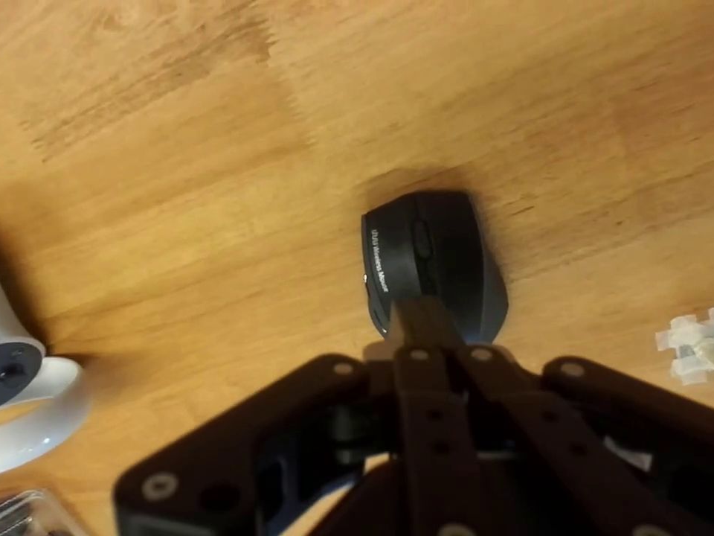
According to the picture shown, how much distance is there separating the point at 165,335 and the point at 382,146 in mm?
170

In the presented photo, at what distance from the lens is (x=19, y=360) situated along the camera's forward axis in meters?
0.308

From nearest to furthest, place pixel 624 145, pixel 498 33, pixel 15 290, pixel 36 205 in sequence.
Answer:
pixel 498 33 < pixel 624 145 < pixel 36 205 < pixel 15 290

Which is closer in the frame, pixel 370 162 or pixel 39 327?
pixel 370 162

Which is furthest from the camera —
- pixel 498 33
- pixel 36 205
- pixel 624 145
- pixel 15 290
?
pixel 15 290

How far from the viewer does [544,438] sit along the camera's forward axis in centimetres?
9.4

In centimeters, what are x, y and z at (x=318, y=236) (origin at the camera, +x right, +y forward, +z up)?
(-2.1, 28.7, 1.7)

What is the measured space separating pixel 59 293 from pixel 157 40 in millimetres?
159

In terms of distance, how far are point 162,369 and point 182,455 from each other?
10.25 inches

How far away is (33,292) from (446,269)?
238 millimetres

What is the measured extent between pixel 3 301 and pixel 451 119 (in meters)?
0.259

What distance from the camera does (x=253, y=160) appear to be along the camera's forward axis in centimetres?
26.8

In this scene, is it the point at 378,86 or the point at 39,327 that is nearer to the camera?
the point at 378,86

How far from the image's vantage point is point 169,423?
353 mm

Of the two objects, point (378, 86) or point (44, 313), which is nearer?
point (378, 86)

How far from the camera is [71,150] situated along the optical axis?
10.54 inches

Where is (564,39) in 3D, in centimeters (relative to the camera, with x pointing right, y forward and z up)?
(8.8, 24.1, 9.8)

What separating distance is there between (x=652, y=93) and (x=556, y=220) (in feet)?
0.222

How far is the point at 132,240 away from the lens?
0.955 feet

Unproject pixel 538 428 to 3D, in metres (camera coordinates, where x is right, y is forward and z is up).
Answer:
(0.031, 0.097, -0.028)

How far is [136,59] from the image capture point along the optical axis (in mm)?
247

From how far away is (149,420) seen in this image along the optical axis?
13.88 inches

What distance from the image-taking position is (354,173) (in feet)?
0.888
